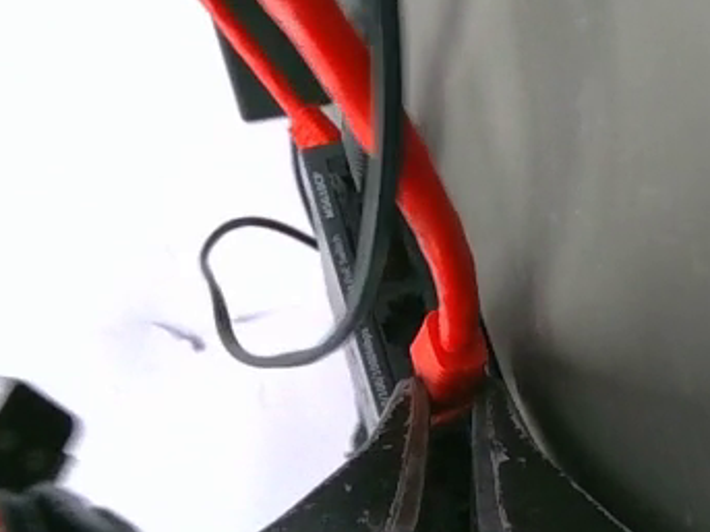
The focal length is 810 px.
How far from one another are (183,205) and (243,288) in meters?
0.068

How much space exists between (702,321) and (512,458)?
0.036 m

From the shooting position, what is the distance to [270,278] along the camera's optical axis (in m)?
0.574

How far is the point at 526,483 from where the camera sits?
9.1 cm

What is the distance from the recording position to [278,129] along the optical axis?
56.8cm

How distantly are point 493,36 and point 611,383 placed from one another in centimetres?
5.1

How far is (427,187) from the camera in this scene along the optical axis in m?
0.105

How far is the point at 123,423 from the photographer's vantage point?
57.1 centimetres

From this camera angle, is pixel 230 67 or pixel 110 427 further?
pixel 110 427

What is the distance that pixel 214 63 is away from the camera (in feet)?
1.857

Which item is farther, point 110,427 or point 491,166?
point 110,427

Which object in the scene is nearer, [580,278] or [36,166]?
[580,278]

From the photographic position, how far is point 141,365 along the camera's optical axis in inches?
22.49

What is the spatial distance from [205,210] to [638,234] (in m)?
0.506

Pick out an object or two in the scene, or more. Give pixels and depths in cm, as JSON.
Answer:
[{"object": "red plug", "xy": [446, 355], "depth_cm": 13.1}, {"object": "switch", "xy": [338, 226], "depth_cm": 19.0}]

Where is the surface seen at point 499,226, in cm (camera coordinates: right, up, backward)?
(2.4, 0.7, -13.4)

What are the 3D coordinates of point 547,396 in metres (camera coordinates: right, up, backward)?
(0.032, -0.022, -0.132)

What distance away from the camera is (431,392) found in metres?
0.132
